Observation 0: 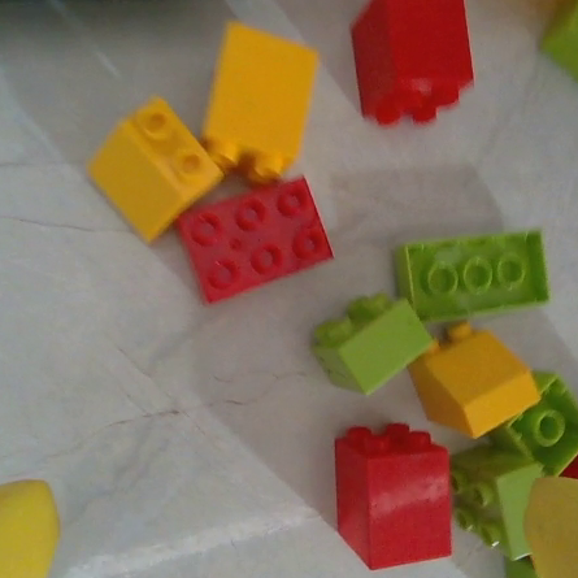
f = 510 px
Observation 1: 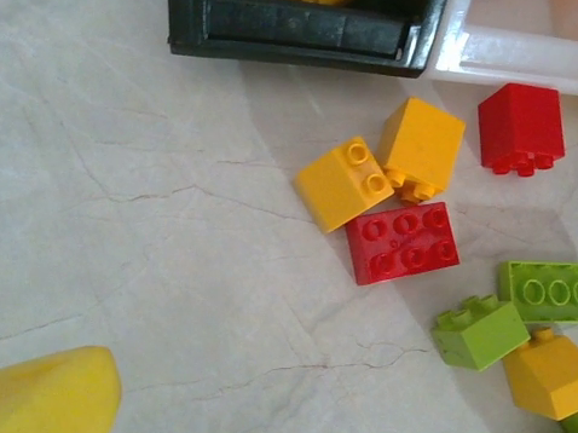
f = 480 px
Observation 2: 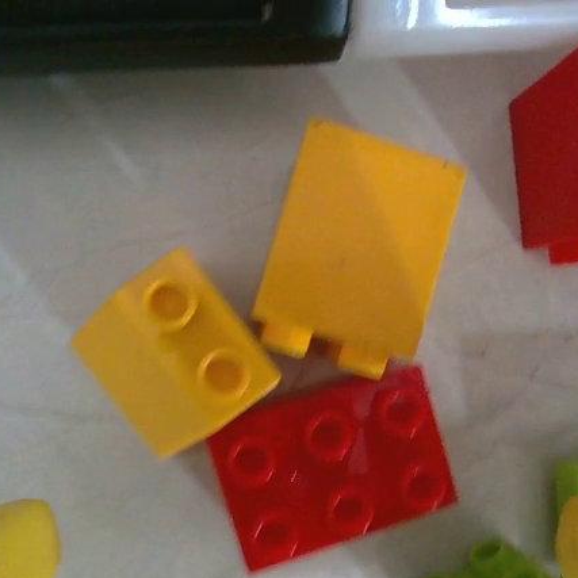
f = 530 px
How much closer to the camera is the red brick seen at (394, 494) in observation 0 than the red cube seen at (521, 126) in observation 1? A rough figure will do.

7 centimeters

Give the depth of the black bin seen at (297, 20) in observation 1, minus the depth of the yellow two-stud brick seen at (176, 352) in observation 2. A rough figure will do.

11 centimeters

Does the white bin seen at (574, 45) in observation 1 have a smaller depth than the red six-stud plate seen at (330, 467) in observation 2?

no

